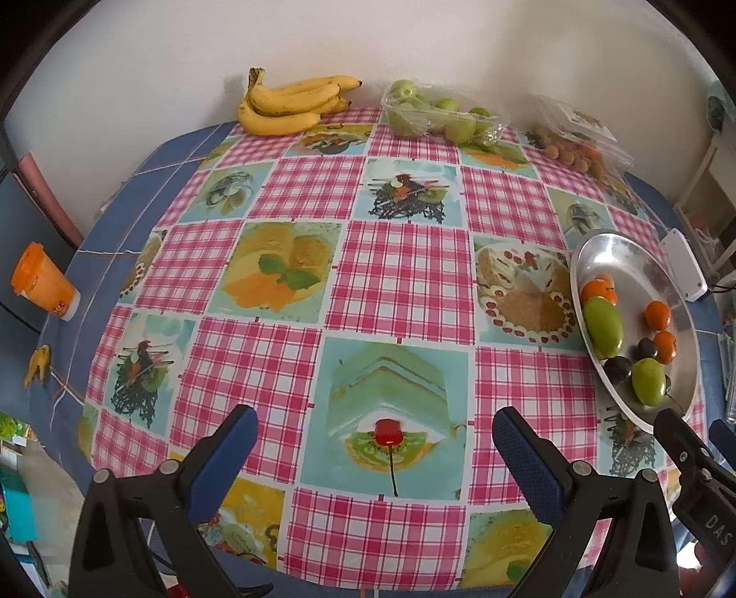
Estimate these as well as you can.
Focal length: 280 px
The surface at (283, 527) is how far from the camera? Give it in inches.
6.2 inches.
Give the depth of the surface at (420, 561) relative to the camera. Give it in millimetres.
143 millimetres.
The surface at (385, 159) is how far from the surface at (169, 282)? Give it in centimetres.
30.4 centimetres.
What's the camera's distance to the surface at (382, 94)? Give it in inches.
15.4 inches.
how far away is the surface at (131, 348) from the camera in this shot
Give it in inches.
8.8 inches.
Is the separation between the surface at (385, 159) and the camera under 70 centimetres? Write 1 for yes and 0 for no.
1
